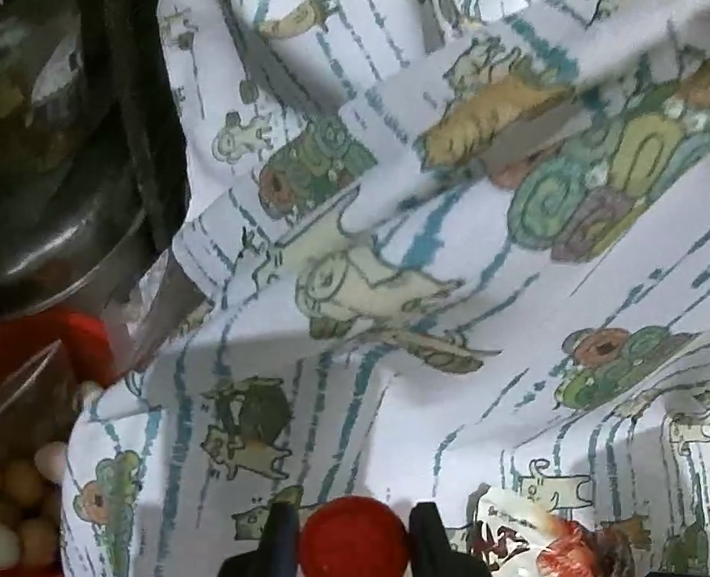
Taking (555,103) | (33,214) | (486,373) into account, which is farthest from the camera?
(33,214)

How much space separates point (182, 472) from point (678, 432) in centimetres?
32.5

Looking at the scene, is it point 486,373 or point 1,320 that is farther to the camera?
point 1,320

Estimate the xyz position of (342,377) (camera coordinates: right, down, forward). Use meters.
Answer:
(-0.005, 0.036, 0.192)

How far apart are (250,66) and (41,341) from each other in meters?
0.291

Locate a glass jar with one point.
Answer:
(23, 78)

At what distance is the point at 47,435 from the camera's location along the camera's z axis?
34.6 centimetres

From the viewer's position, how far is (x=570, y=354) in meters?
0.180

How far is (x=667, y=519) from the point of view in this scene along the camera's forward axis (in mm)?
237

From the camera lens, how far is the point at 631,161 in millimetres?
87

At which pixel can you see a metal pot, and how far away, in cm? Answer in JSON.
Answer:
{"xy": [46, 234], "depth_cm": 33.4}

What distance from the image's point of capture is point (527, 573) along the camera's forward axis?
0.208 metres

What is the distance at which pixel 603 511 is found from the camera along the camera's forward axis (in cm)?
23.7

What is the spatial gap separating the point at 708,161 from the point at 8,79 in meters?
0.311

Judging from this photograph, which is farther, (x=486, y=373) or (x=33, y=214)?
(x=33, y=214)

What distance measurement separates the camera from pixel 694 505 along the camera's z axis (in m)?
0.245

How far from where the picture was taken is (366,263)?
11.7 cm

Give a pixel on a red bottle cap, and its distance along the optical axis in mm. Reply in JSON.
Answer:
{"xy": [353, 551], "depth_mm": 110}

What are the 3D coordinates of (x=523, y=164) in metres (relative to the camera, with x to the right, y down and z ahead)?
(0.037, -0.029, 0.099)

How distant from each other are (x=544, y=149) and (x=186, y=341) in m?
0.122

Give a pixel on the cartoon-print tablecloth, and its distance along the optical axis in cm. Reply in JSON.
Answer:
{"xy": [514, 255], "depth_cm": 10.4}
